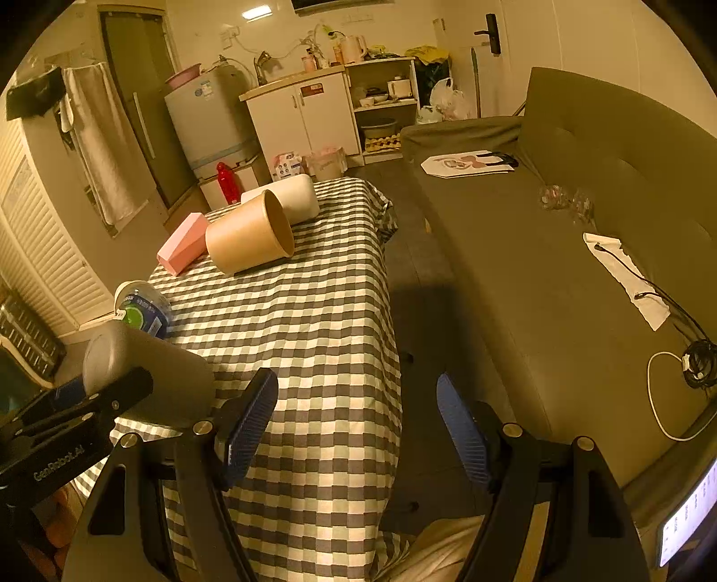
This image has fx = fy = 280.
the spot at (323, 161) z distance from camera: 161 cm.
Euclidean distance the spot at (260, 276) to the spot at (255, 115): 188 cm.
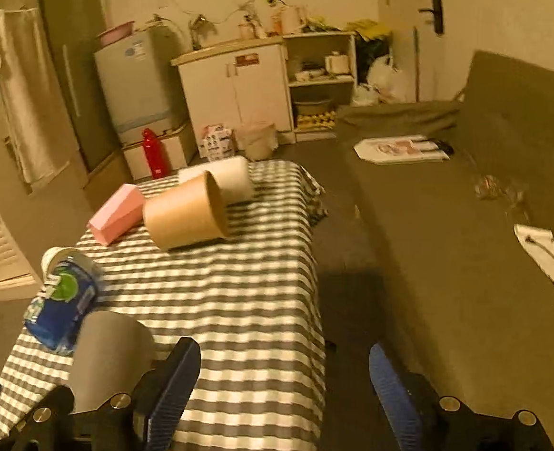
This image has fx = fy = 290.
the spot at (49, 289) z distance from camera: 24 cm.
Euclidean distance the spot at (380, 139) to the spot at (49, 289): 116 cm.
